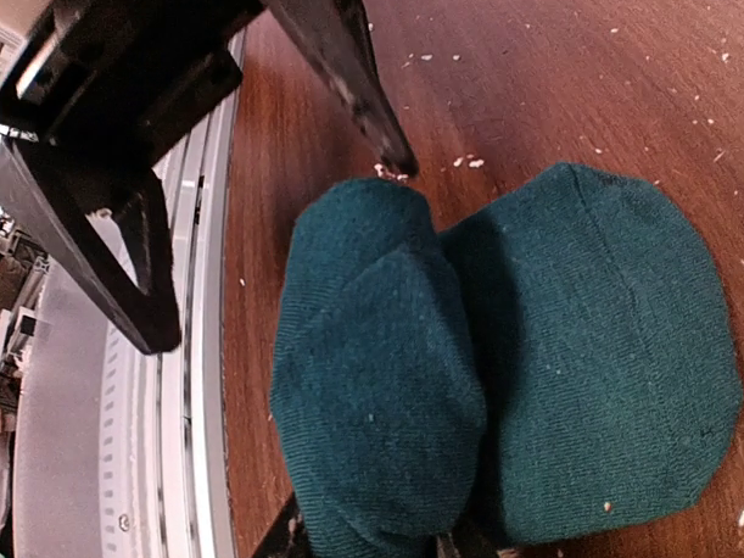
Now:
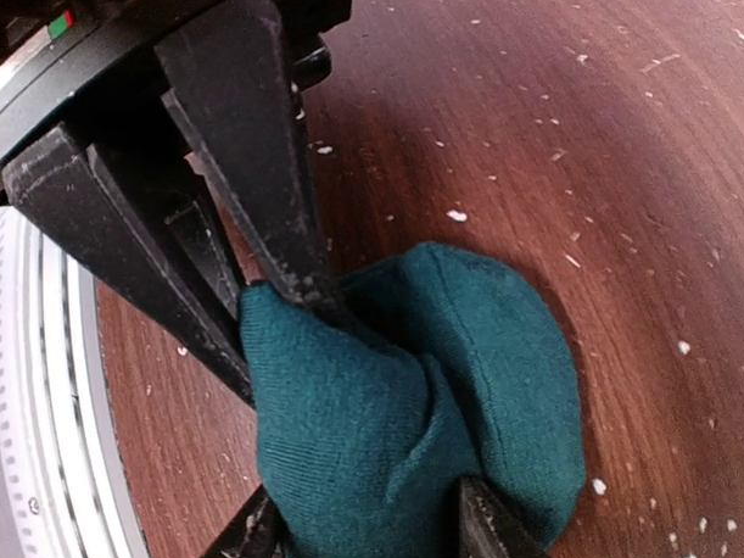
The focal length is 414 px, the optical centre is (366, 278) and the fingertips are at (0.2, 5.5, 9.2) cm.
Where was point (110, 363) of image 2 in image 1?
[230, 386]
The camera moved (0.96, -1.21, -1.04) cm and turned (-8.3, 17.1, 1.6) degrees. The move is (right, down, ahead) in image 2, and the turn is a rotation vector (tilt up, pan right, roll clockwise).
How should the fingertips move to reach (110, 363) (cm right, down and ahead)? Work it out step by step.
Match in image 1: (230, 386)
Lens distortion: too large to triangulate
Estimated depth: about 15.1 cm
Right of the camera: about -10.9 cm
Down from the camera: about 3.6 cm
From the fingertips = (right, down, depth) - fingertips = (-10.9, 3.6, 15.1) - (0.2, 5.5, 9.2) = (-11.1, -1.9, 5.9) cm
Between the fingers? no
